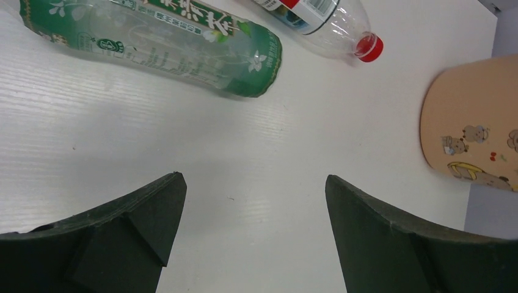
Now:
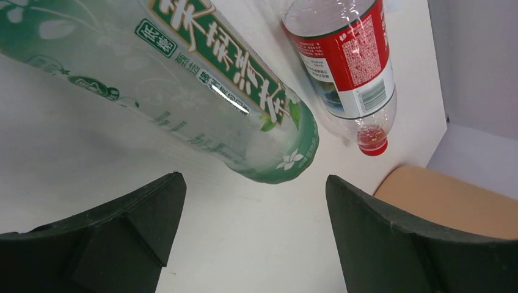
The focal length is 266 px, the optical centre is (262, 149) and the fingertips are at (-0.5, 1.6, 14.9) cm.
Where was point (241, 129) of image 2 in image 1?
[203, 46]
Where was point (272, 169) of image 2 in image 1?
[247, 73]
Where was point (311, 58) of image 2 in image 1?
out of view
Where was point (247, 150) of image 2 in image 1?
[218, 62]
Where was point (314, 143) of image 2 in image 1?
[274, 46]
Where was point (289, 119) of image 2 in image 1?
[240, 32]
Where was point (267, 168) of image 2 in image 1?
[241, 73]
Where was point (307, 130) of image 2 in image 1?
[260, 36]
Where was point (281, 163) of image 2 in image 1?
[250, 66]
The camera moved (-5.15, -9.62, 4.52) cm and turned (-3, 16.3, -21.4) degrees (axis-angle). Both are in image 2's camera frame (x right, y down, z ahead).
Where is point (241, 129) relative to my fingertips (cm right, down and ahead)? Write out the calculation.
Same point in image 1: (203, 46)
Lens distortion: small
Corrected for the turn = (203, 46) rotated by (3, -16.3, 21.4) degrees = (167, -11)
Disparity in y = -11 - 129 = -140 px
Pixels from centre = -11 - 149 = -160 px
Depth = (focal length * move down - pixels from centre * move ahead) / disparity = (266 * (-9.62) - (-160) * 4.52) / (-140) = (-2558.92 - (-723.2)) / (-140) = -1835.72 / (-140) = 13.1 cm
Right of the camera = (x - centre x) * depth / focal length = (241 - 262) * 13.1 / 266 = -1.0 cm
Down from the camera = (y - centre y) * depth / focal length = (129 - 149) * 13.1 / 266 = -1.0 cm
Offset = (right, down, depth) - fingertips = (-1.0, -1.0, 13.1) - (-0.5, 1.6, 14.9) = (-0.5, -2.6, -1.8) cm
If I closed now, would that point be between the fingertips? no
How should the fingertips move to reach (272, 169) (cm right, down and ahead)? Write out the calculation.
Same point in image 1: (247, 73)
Lens distortion: small
Corrected for the turn = (247, 73) rotated by (3, -16.3, 21.4) degrees = (203, 40)
Disparity in y = 40 - 169 = -129 px
Pixels from centre = 40 - 149 = -109 px
Depth = (focal length * move down - pixels from centre * move ahead) / disparity = (266 * (-9.62) - (-109) * 4.52) / (-129) = (-2558.92 - (-492.68)) / (-129) = -2066.24 / (-129) = 16.0 cm
Right of the camera = (x - centre x) * depth / focal length = (272 - 262) * 16.0 / 266 = 0.6 cm
Down from the camera = (y - centre y) * depth / focal length = (169 - 149) * 16.0 / 266 = 1.2 cm
Offset = (right, down, depth) - fingertips = (0.6, 1.2, 16.0) - (-0.5, 1.6, 14.9) = (1.1, -0.4, 1.1) cm
If I closed now, would that point be between the fingertips? maybe
